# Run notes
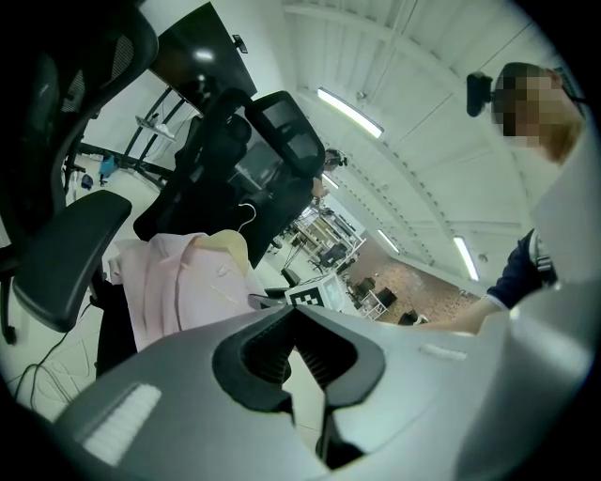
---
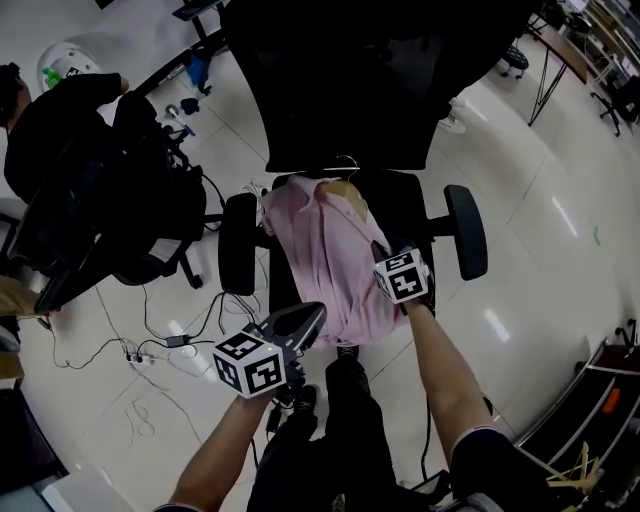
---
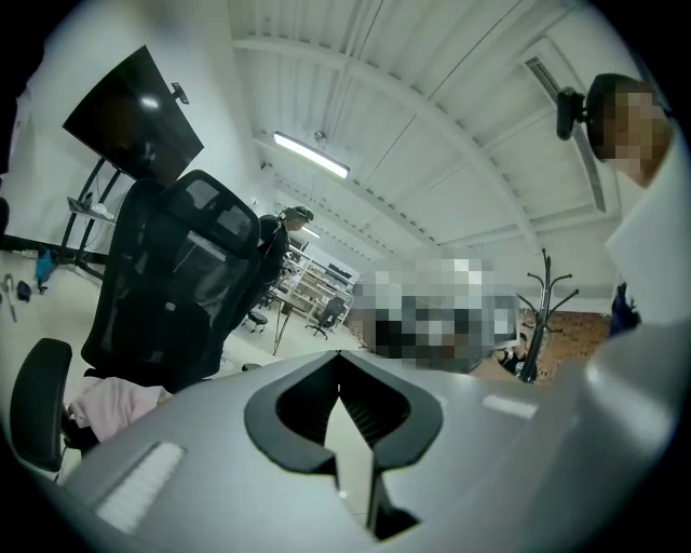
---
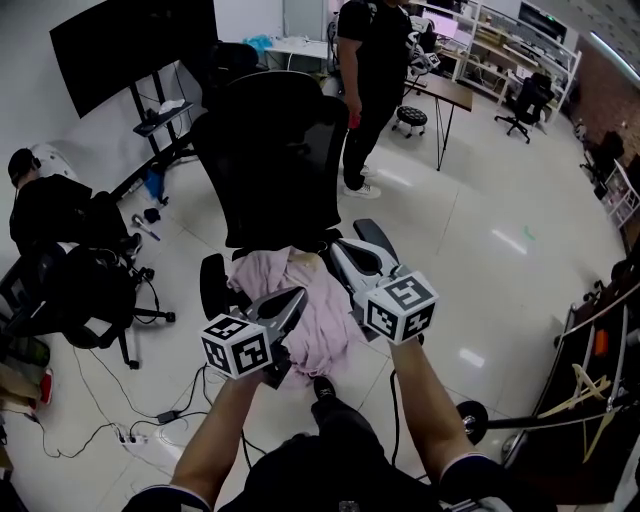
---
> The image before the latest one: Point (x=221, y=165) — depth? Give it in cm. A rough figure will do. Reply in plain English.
Approximately 199 centimeters.
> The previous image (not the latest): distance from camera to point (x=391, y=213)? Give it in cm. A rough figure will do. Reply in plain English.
That's 270 centimeters.
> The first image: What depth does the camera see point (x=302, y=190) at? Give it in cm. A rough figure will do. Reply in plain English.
Around 60 centimeters.
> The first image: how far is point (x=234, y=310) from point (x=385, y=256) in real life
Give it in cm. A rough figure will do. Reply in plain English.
613 centimeters or so.
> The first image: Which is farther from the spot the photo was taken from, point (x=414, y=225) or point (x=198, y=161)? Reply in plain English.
Point (x=414, y=225).
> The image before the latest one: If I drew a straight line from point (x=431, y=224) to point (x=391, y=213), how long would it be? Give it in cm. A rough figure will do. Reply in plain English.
Close to 71 centimeters.
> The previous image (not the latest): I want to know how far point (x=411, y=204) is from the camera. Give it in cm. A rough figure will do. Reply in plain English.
I'd say 236 centimeters.
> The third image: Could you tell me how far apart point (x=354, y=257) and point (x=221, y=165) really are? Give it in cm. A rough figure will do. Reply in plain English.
Somewhere around 387 centimeters.
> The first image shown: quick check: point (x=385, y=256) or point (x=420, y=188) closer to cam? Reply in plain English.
Should be point (x=420, y=188).
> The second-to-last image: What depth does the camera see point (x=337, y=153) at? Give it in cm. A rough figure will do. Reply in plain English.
212 centimeters, roughly.
